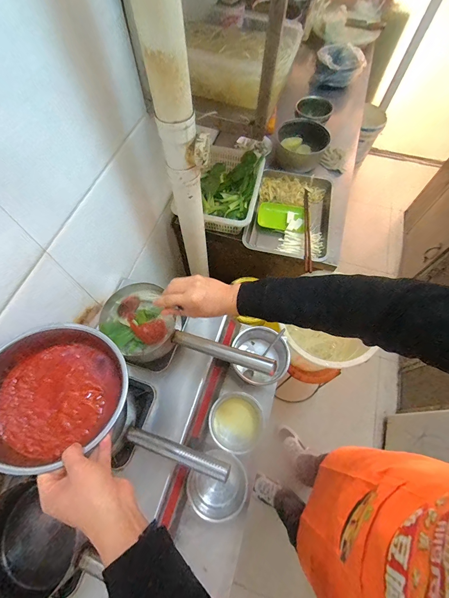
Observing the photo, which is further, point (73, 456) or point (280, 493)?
point (280, 493)

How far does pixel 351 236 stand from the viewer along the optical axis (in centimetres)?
183.6

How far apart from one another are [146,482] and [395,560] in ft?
1.502

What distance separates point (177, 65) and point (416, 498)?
30.96 inches

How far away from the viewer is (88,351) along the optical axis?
0.467 metres

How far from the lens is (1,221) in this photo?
0.402 metres

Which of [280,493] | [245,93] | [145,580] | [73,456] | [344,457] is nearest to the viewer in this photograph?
[145,580]

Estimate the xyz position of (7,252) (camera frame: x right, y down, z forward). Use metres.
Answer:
(-0.337, -0.072, 0.424)

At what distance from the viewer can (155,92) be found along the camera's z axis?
0.490 meters

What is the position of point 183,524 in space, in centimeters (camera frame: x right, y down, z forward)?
(-9.5, 52.7, 63.9)

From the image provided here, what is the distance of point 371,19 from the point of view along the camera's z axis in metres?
1.598

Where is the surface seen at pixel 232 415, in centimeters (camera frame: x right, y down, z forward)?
(2.2, 30.5, 71.7)

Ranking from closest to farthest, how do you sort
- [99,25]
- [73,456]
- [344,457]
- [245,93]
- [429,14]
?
1. [73,456]
2. [99,25]
3. [245,93]
4. [344,457]
5. [429,14]

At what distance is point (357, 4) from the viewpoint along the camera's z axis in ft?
5.124

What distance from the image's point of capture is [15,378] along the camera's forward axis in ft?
1.393

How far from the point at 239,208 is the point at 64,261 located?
0.618 meters

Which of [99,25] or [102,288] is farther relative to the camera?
[102,288]

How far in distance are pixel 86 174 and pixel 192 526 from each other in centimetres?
80.8

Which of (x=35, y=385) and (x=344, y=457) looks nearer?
(x=35, y=385)

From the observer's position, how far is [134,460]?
1.965 ft

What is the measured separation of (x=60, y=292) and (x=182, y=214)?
393 mm

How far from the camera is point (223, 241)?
101.9cm

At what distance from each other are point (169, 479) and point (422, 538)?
0.471 metres
